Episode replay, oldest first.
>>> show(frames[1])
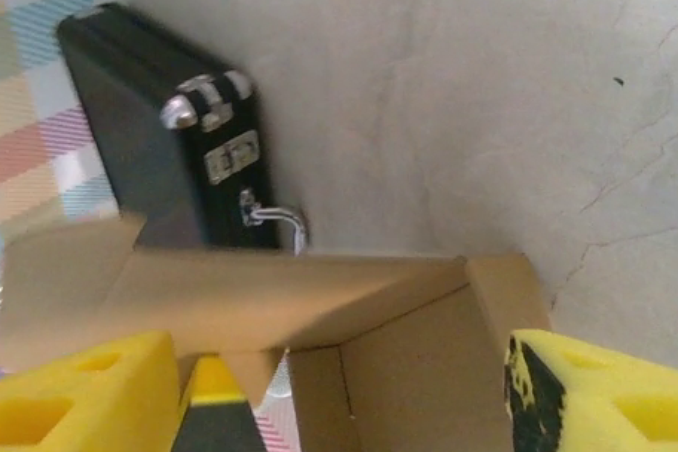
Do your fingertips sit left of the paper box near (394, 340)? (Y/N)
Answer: Y
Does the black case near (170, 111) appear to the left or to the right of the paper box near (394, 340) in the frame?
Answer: left
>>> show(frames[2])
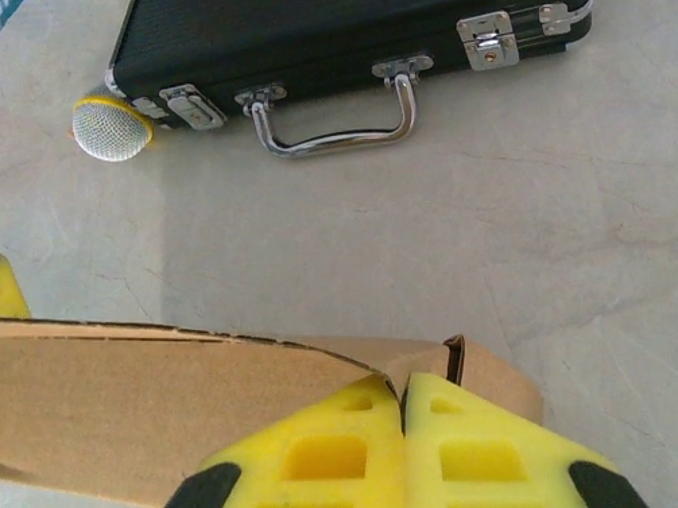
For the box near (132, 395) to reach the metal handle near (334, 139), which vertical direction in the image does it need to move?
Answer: up
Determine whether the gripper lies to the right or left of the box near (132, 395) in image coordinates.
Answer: right
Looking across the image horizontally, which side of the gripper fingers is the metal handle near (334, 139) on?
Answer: left
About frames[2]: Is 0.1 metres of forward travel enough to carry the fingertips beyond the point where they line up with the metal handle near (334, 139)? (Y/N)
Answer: N
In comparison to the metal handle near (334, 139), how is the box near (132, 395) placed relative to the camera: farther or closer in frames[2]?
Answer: closer
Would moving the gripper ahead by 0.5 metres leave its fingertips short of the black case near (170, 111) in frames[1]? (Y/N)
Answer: N
